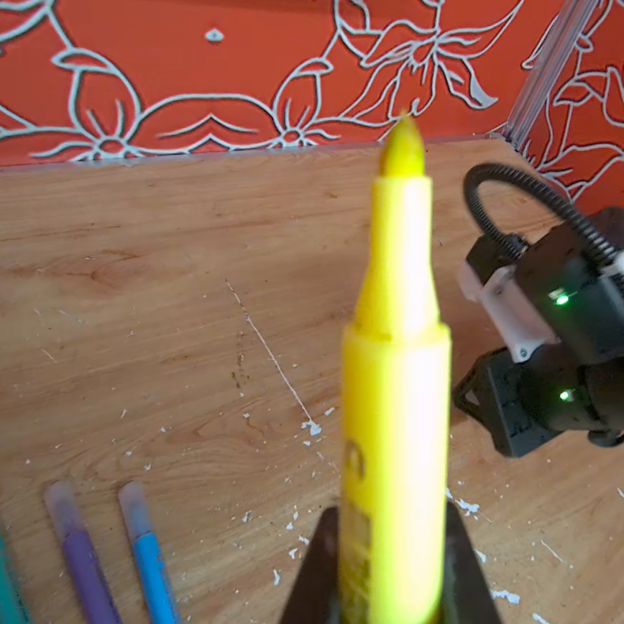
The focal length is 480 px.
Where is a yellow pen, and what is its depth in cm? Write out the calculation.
Location: (397, 364)
Edge pixels: (342, 409), (449, 411)
Apparent size = √((449 - 342)² + (411 - 409)²) = 107 px
Actual size ≈ 1.4 cm
Distance = focal length × actual size / apparent size = 480 × 1.4 / 107 = 6.3 cm
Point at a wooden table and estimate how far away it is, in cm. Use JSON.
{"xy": [52, 288], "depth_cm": 43.5}
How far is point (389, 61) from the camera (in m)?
0.702
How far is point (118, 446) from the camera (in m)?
0.364
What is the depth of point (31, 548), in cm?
30.9
